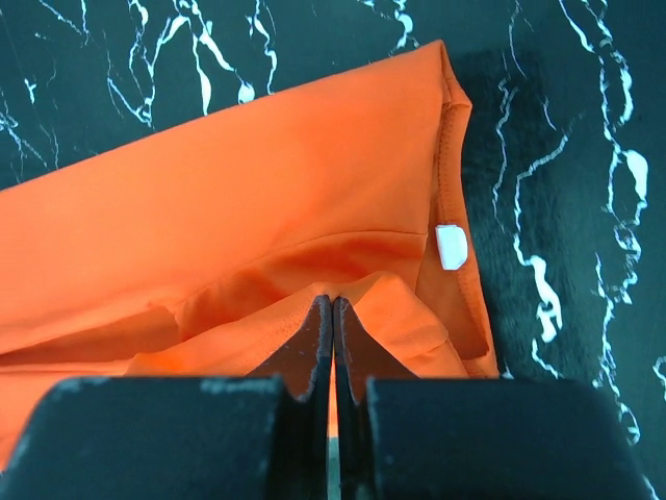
Q: Determine whether point column 58, row 152 is positioned at a distance of less than 0.49 m from the camera.
A: Yes.
Q: Could you estimate how far point column 646, row 246 is from the camera?
A: About 0.22 m.
Q: Is point column 70, row 304 more in the foreground than point column 623, row 482?
A: No.
Q: Compute the norm of the vector from point column 548, row 200 to point column 70, row 304.
A: About 0.32 m.
Q: point column 23, row 70 or point column 548, row 200 nearer to camera
A: Point column 548, row 200.
Q: I'd like the distance from the camera to point column 83, row 82.
A: About 0.27 m.
Q: how far is point column 23, row 70 from point column 58, row 152 in real life
A: About 0.06 m.
